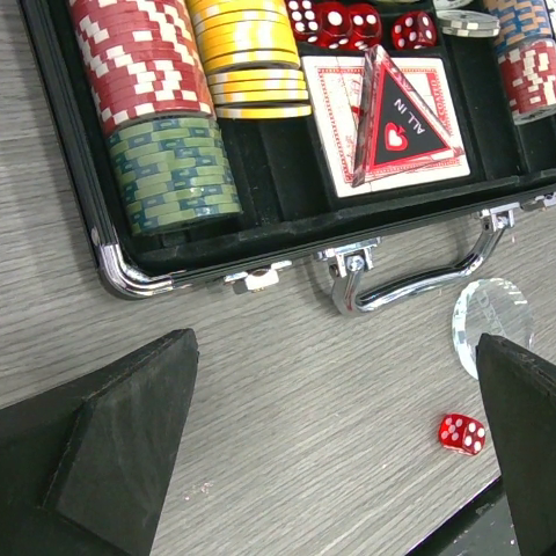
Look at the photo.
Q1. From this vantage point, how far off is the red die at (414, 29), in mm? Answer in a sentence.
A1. It's 265 millimetres away.

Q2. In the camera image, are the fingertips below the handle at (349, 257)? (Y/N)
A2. Y.

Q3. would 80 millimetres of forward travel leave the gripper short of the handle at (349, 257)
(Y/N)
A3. N.

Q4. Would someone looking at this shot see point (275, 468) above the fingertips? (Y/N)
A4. N.

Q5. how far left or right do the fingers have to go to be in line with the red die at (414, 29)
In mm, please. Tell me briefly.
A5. About 41 millimetres right, I think.

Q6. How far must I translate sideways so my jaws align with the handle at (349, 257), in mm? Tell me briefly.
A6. 6 millimetres right to line up with the handle at (349, 257).

